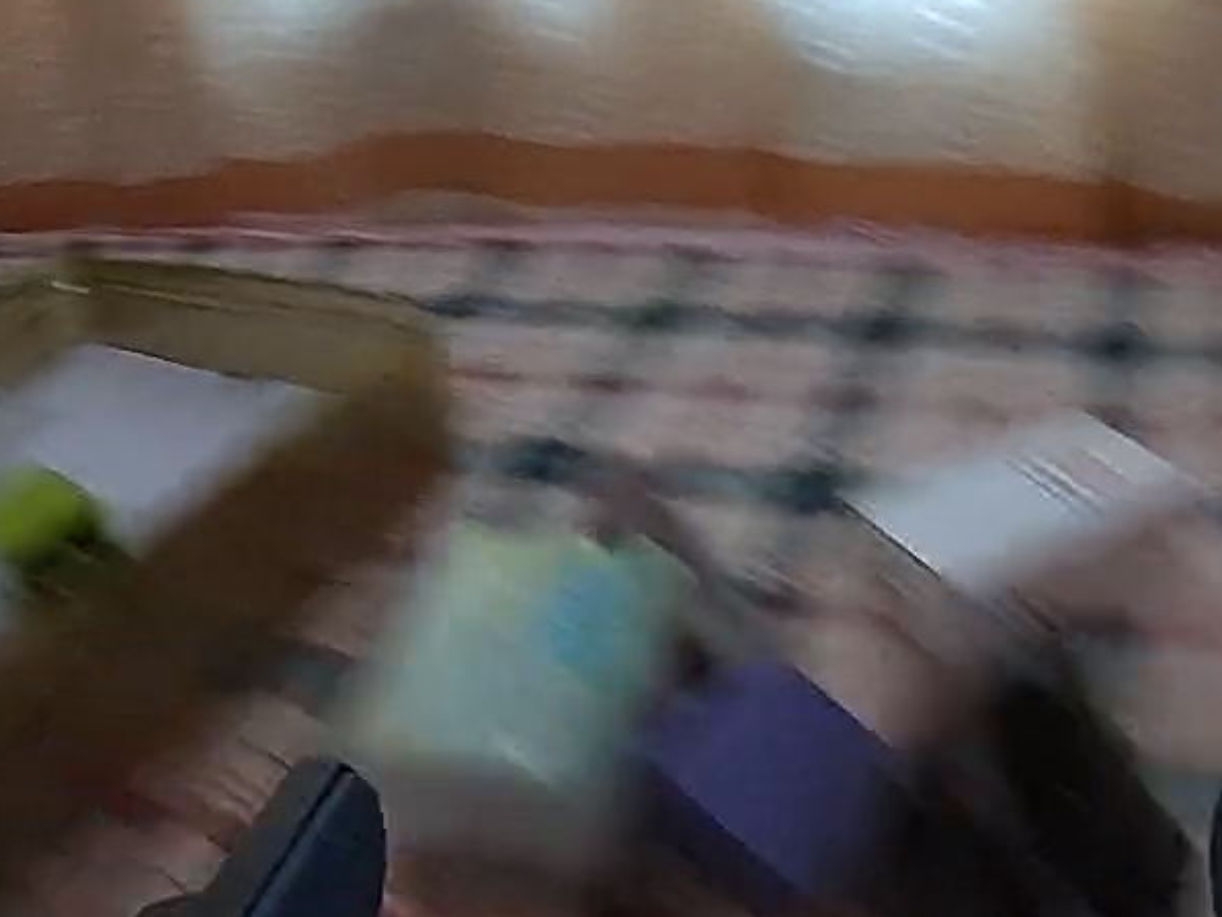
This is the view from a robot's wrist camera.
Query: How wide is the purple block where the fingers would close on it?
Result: ~1.9 in
